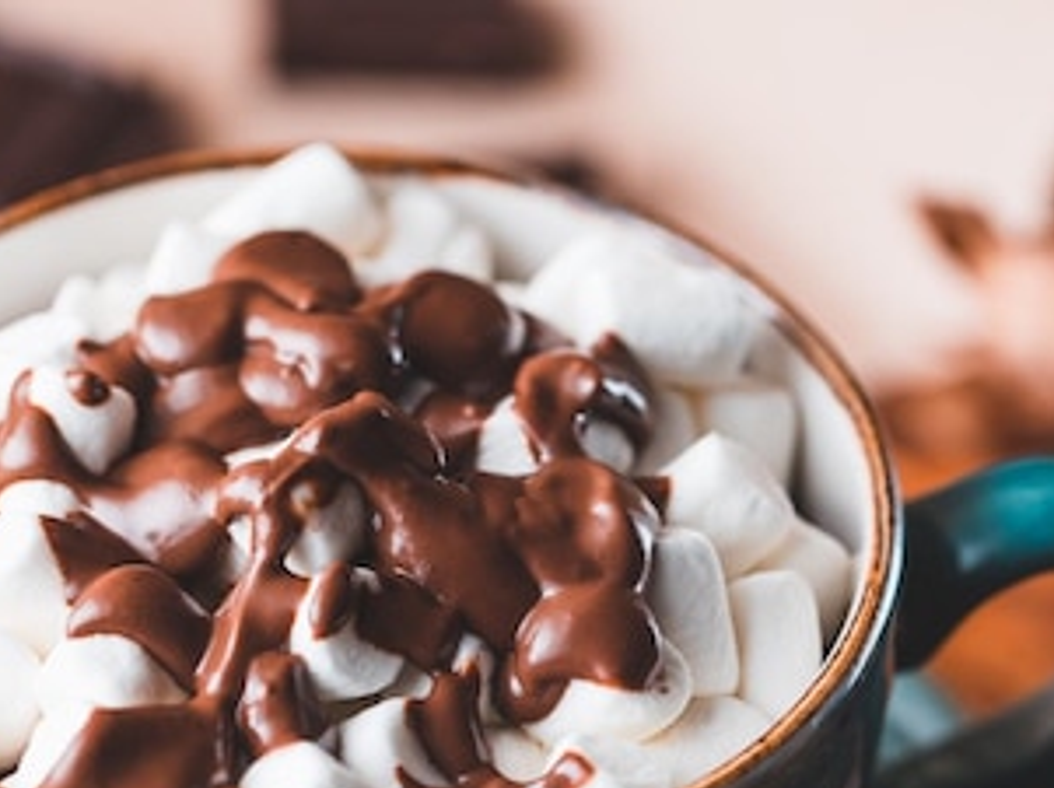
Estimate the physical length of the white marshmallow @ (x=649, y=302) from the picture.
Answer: 0.020 m
